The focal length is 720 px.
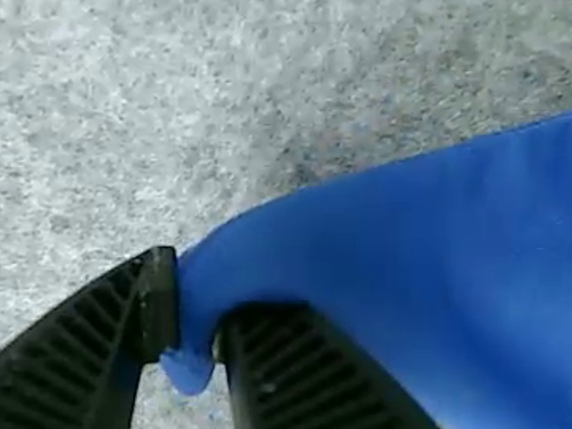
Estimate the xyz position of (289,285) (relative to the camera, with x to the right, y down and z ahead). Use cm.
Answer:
(0.1, 1.2, 12.6)

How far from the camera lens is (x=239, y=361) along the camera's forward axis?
107mm

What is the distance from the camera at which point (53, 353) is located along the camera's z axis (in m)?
0.10

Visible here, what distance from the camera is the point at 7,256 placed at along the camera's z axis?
16.1 centimetres

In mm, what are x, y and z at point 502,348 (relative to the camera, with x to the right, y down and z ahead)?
(41, 25, 146)

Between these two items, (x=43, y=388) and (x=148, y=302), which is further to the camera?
(x=148, y=302)

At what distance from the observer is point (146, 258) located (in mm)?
126

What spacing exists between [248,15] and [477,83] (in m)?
0.05

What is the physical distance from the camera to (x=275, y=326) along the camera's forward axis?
112 millimetres

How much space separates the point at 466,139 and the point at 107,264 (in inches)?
3.29

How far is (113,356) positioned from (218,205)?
0.206 feet

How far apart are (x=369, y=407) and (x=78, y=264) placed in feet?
0.30

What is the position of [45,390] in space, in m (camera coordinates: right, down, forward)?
(-0.031, 0.022, 0.092)

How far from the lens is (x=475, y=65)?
0.15 m

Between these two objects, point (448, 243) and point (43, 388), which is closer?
point (43, 388)

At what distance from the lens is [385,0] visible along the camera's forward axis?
0.460ft

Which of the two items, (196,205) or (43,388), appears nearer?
(43,388)

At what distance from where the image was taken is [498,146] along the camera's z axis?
141 millimetres

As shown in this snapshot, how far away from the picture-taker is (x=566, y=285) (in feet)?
0.48

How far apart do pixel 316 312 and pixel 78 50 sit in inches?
2.76

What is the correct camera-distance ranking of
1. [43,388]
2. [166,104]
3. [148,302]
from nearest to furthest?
[43,388] → [148,302] → [166,104]

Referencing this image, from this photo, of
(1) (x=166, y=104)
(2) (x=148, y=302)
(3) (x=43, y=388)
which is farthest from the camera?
(1) (x=166, y=104)

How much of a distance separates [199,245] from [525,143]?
6.5 centimetres
